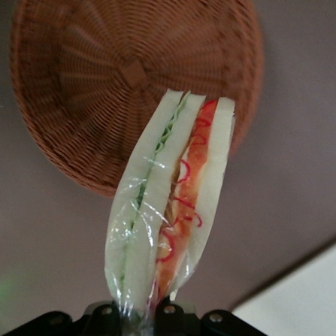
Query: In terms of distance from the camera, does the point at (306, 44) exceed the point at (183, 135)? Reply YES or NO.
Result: YES
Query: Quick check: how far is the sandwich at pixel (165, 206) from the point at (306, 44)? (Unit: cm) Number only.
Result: 27.1
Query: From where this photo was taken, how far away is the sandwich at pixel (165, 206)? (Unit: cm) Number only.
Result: 13.6
